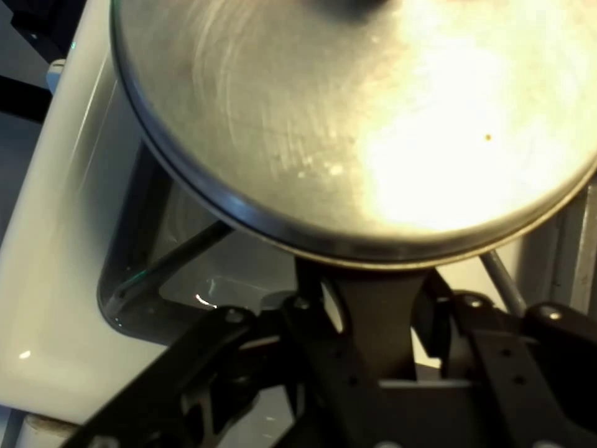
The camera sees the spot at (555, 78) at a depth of 0.122 m.
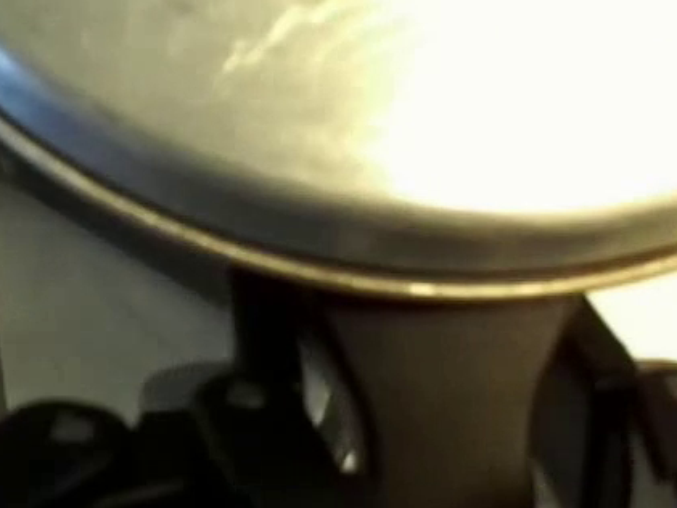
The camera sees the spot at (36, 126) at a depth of 0.114 m.
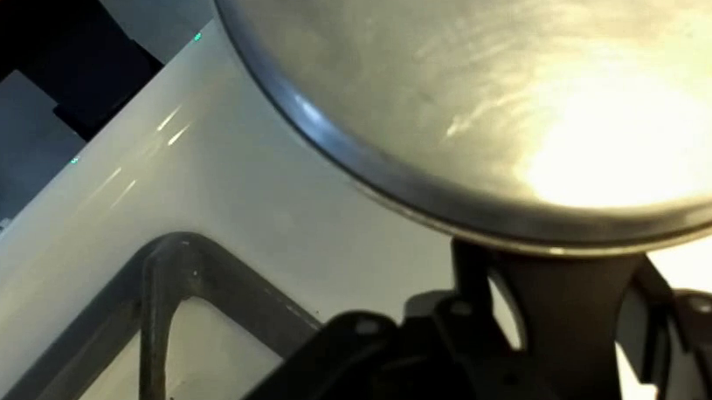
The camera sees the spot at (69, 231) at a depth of 0.269 m.
